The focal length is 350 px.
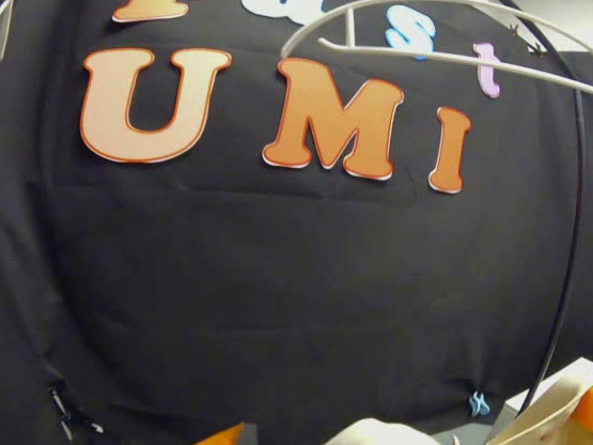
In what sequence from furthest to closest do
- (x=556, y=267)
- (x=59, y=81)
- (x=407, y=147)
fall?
(x=556, y=267) > (x=407, y=147) > (x=59, y=81)

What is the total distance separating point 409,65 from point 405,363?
0.97 meters

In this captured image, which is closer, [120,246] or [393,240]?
[120,246]

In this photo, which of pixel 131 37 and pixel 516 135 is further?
pixel 516 135

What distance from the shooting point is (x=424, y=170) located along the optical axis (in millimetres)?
846

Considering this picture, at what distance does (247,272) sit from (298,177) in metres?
0.27

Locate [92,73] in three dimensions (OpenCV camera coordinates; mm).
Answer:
(-446, -395, 592)

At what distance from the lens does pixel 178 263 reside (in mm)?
706

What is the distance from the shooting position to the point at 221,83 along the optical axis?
0.69 m

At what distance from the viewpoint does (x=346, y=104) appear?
78.0 cm

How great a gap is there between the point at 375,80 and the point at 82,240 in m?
0.80

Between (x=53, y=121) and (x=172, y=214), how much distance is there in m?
0.39

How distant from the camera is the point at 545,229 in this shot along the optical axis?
3.239 ft

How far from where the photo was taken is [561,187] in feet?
3.25

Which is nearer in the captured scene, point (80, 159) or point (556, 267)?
point (80, 159)

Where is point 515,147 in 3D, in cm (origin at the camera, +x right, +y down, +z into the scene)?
(70.1, -30.8, 92.8)

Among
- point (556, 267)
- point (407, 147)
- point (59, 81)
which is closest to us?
point (59, 81)

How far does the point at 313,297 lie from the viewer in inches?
31.48

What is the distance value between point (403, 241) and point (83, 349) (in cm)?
86.6

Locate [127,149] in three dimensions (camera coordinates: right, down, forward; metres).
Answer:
(-0.349, -0.184, 0.640)

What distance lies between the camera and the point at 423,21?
828mm

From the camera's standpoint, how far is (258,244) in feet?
2.46

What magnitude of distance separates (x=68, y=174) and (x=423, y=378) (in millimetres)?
1176
